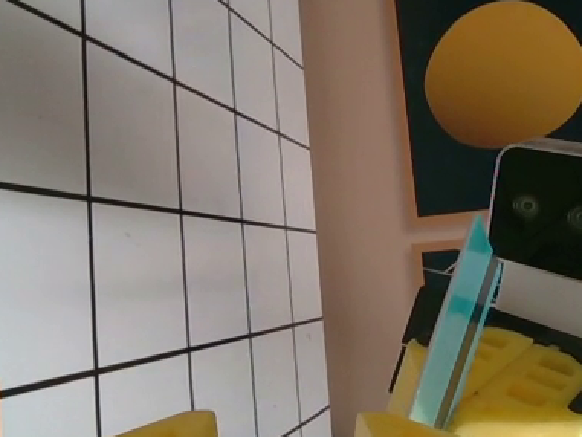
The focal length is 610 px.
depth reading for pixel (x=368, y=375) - 0.73 m
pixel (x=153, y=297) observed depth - 0.40 m
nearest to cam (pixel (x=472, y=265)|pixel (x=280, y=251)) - pixel (x=472, y=265)
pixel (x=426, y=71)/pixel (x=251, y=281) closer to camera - pixel (x=251, y=281)
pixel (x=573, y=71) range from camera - 0.68 m
